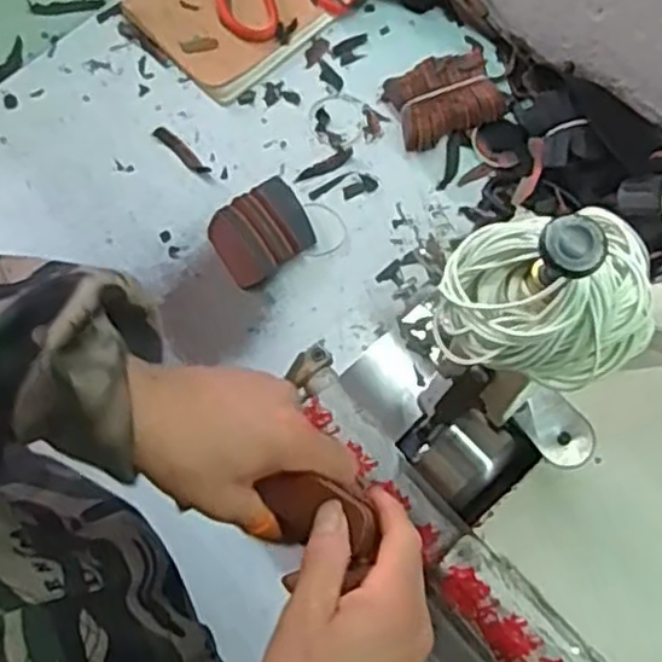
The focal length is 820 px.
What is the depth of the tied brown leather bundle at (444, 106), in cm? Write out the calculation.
Edge pixels: (403, 142), (504, 94)
Physical size ≈ 9.7 cm
Apparent size = √((504 - 403)² + (142 - 94)²) = 112 px
Distance from the camera = focal length · physical size / apparent size = 820 · 9.7 / 112 = 71.0 cm
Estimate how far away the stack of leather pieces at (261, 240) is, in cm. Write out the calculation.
Edge pixels: (220, 259), (303, 206)
Physical size ≈ 8.1 cm
Apparent size = √((303 - 220)² + (259 - 206)²) = 98 px
Distance from the camera = focal length · physical size / apparent size = 820 · 8.1 / 98 = 67.8 cm
